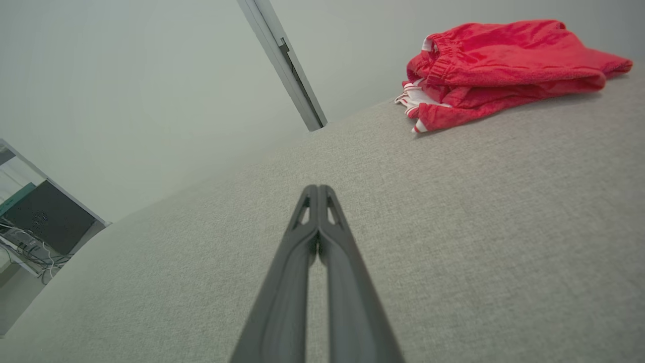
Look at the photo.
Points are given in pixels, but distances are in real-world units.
If I drew a straight line from the point at (111, 146) to the point at (582, 72), how long would it be? -> About 43.6 in apart.
How far off is the point at (83, 127) from whoever took this picture? -> Estimated at 29.8 in.
Report the point-to-point distance between the point at (336, 177) and the point at (502, 148). -> Somewhere around 6.4 in.
For this image, is the point at (336, 177) less than 20 in away from the camera? Answer yes or no. -> yes
Which is farther away in this picture, the point at (111, 146) or the point at (319, 329)? -> The point at (111, 146) is further.
How much distance separates the camera from the point at (502, 148)? -> The depth is 8.6 in.
Range to the point at (57, 28)? -> 23.3 in.
In this picture, how far from the camera is the point at (582, 72)? -> I'd say 8.1 in.
